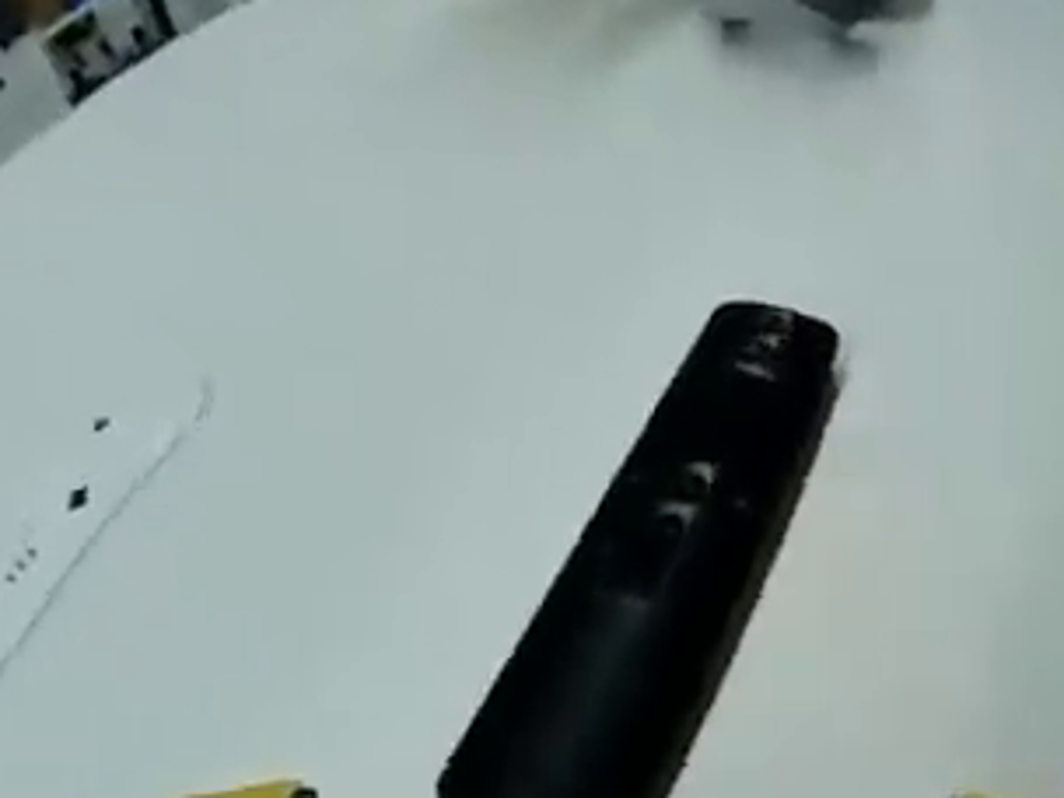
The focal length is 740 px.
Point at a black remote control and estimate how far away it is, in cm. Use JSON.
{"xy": [565, 764], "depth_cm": 12.5}
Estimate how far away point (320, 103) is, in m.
0.384
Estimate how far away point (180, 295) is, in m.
0.270
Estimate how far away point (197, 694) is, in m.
0.156
